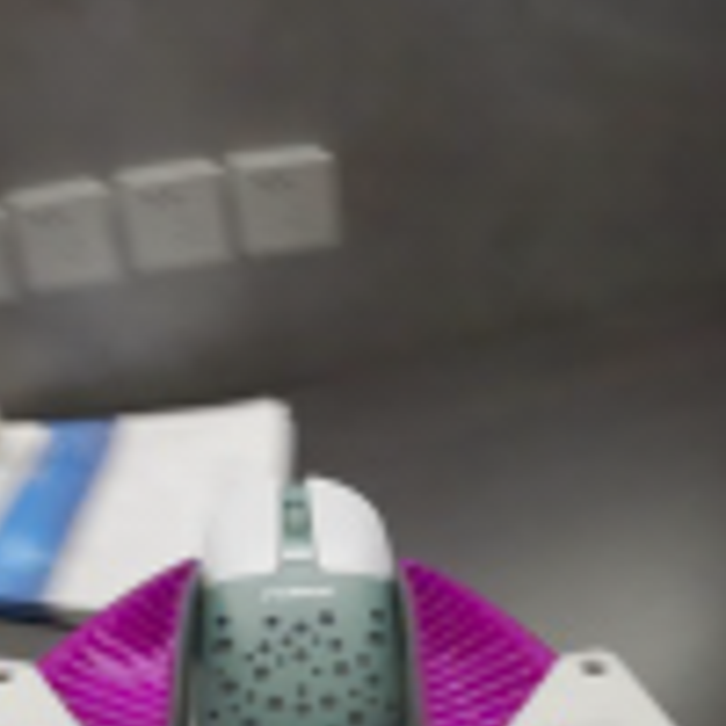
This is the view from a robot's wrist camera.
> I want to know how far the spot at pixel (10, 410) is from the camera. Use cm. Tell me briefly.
57.1 cm or so.
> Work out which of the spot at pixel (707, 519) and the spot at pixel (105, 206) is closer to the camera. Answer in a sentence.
The spot at pixel (707, 519) sits closer.
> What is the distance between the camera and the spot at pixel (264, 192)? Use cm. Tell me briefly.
55.4 cm from the camera.
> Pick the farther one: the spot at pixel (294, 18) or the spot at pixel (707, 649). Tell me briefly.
The spot at pixel (294, 18).
